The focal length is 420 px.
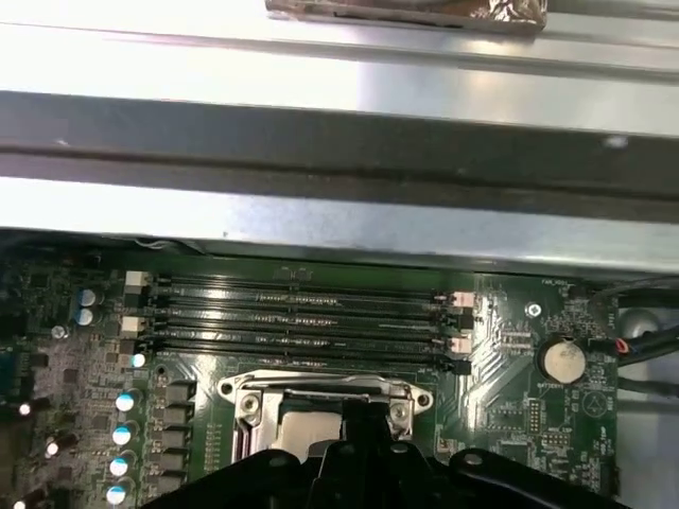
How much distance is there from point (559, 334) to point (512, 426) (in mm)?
50

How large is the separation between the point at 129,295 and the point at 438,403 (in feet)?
0.495

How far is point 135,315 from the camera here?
0.187 m

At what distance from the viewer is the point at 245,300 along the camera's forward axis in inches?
7.95

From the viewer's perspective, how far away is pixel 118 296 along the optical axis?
7.93 inches

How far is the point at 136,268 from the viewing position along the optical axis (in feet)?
0.663

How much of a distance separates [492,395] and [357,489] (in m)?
0.133

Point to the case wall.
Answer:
[340,58]

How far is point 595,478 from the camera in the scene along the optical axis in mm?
201

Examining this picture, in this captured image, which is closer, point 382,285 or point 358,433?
point 358,433

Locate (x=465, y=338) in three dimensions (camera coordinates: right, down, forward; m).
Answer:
(0.057, 0.035, 0.187)

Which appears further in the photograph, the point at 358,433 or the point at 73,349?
the point at 73,349

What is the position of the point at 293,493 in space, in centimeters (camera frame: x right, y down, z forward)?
(-1.1, 5.7, 10.1)

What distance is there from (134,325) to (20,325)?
0.062 meters

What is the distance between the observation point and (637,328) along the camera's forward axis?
22.1cm

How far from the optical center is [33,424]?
196 mm

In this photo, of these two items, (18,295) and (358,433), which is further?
(18,295)

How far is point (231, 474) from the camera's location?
0.102 metres
